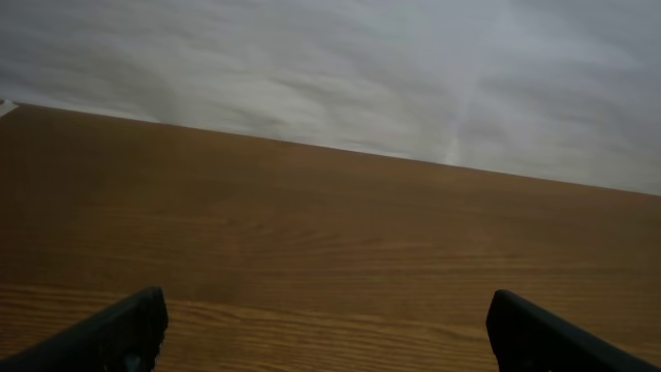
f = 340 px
Q: For this image, determine the depth of the point at [412, 42].
A) 31 in
B) 22 in
A: B
Q: Identify whichever of the point at [608, 284] and the point at [114, 268] lies farther from the camera.
A) the point at [608, 284]
B) the point at [114, 268]
A: A
Q: how far apart the point at [499, 154] and the point at [117, 114]
A) 29 in
B) 18 in
C) 78 in
D) 47 in
A: A
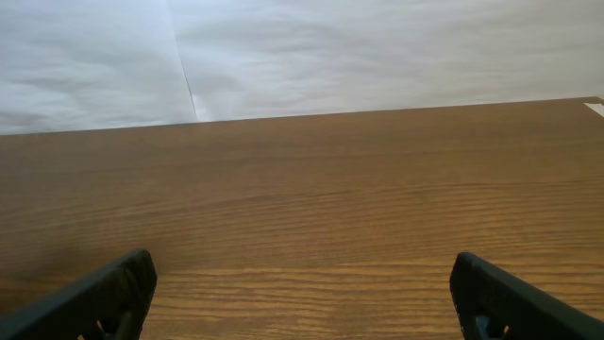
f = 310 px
Q: For this image, determine the depth of the point at [482, 225].
A) 60 in
B) 14 in
C) 6 in
D) 28 in
A: B
Q: Identify whichever of the point at [589, 84] and the point at [236, 195] lies farther from the camera.
A) the point at [236, 195]
B) the point at [589, 84]
A: B
Q: how far apart the point at [589, 84] and the point at [61, 32]
A) 125 in
B) 70 in
C) 224 in
D) 39 in
A: D
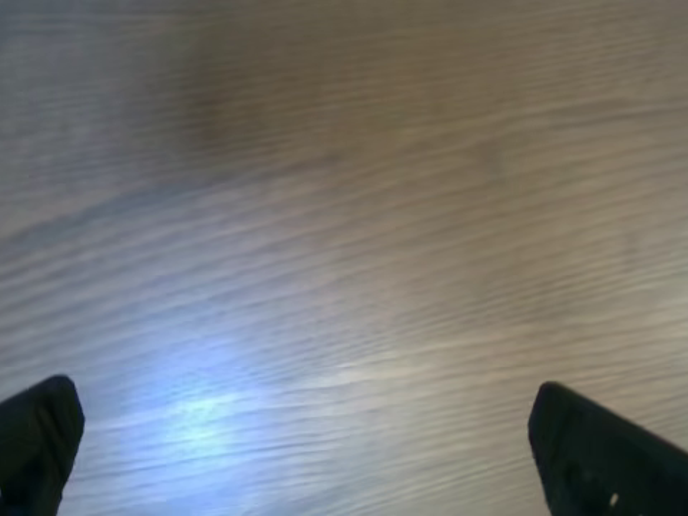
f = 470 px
Q: For this image, determine the depth of the point at [668, 260].
A) 23 in
B) 13 in
C) 7 in
D) 40 in
A: B
Q: Identify whichever of the point at [396, 416] and the point at [35, 290] lies farther from the camera.
A) the point at [396, 416]
B) the point at [35, 290]
A: A
Q: how far apart the point at [35, 290] and the point at [304, 370]
A) 6 in
B) 4 in
A: A
